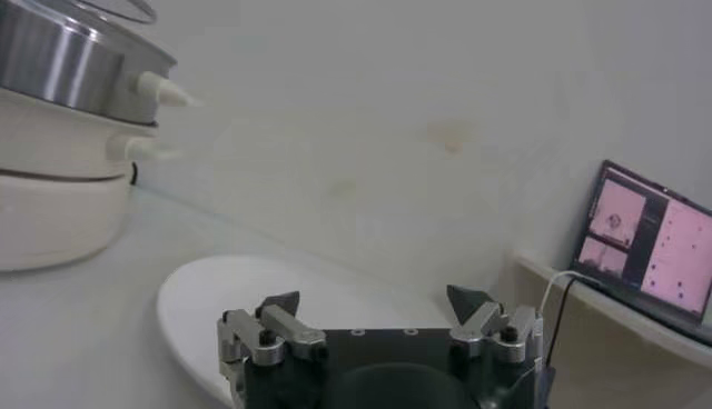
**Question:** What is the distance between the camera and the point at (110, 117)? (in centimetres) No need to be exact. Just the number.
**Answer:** 31

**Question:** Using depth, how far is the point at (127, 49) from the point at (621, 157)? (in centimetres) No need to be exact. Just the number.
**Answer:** 89

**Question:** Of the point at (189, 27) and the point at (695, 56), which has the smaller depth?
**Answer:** point at (189, 27)

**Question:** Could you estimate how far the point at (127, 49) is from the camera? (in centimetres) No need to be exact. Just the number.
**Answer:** 30

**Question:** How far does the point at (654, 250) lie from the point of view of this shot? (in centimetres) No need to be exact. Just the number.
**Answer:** 78

